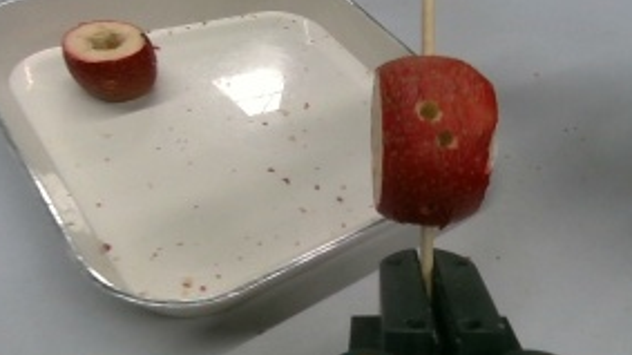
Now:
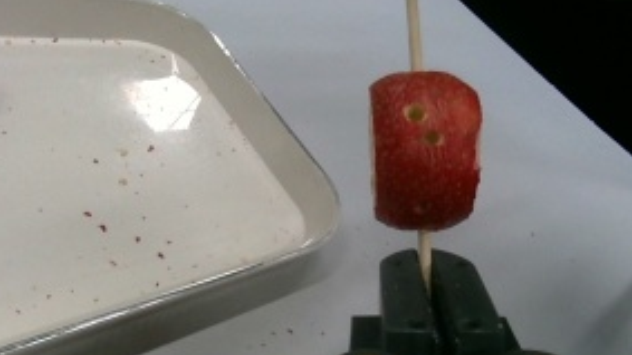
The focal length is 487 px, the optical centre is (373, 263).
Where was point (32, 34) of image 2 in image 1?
[186, 21]
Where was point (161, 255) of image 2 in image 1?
[340, 199]
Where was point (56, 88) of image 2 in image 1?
[217, 65]
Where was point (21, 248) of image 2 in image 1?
[228, 205]
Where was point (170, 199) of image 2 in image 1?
[335, 149]
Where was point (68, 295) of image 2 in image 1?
[274, 241]
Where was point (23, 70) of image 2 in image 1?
[187, 54]
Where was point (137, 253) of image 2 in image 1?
[320, 199]
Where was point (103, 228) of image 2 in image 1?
[287, 181]
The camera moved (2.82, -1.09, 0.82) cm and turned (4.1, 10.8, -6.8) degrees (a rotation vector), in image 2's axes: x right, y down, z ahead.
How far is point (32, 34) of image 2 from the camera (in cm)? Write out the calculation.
Same point in image 1: (186, 21)
Lens distortion: small
Without the rotation = (186, 21) rotated by (-4.1, -10.8, 6.8) degrees = (111, 17)
Shift in x = 111 - 32 = 79 px
Pixels from centre = 111 - 373 = -262 px
Depth = (focal length * move right - pixels from centre * move ahead) / shift = (487 * 2.82 - (-262) * 0.82) / 79 = (1373.34 - (-214.84)) / 79 = 1588.18 / 79 = 20.1 cm
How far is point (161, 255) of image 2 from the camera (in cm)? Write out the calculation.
Same point in image 1: (340, 199)
Lens distortion: small
Without the rotation = (340, 199) rotated by (-4.1, -10.8, 6.8) degrees = (252, 224)
Shift in x = 252 - 161 = 91 px
Pixels from centre = 252 - 373 = -121 px
Depth = (focal length * move right - pixels from centre * move ahead) / shift = (487 * 2.82 - (-121) * 0.82) / 91 = (1373.34 - (-99.22)) / 91 = 1472.56 / 91 = 16.2 cm
